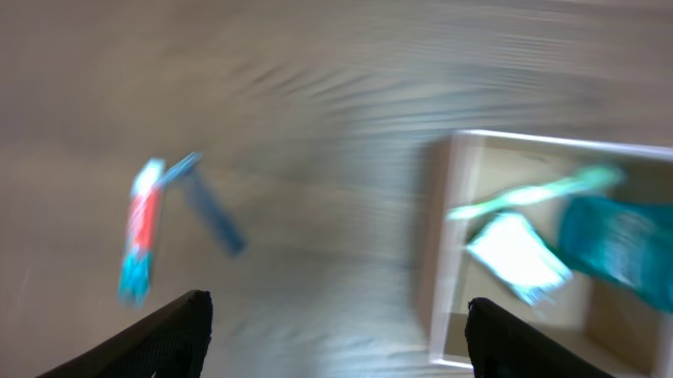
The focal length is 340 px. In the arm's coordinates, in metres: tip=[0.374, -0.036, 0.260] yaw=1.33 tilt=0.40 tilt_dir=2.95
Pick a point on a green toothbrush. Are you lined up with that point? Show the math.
Green toothbrush: pixel (596, 176)
Going straight down, the gripper lands at: (341, 208)
Gap right in the image ≈ 0.266 m
Gap up in the image ≈ 0.036 m
Image right, in the arm's axes = (cos(yaw), sin(yaw)) = (cos(1.33), sin(1.33)) = (0.238, 0.971)
Image up, in the arm's axes = (-sin(yaw), cos(yaw)) = (-0.971, 0.238)
Move = gap right · image right + gap up · image up = 0.266 · (0.238, 0.971) + 0.036 · (-0.971, 0.238) = (0.028, 0.267) m
New position = tip + move = (0.374, -0.036) + (0.028, 0.267) = (0.402, 0.231) m
Distance to move = √(0.028² + 0.267²) = 0.268 m
Lined up (within 0.02 m)? 0.268 ≥ 0.02, so no
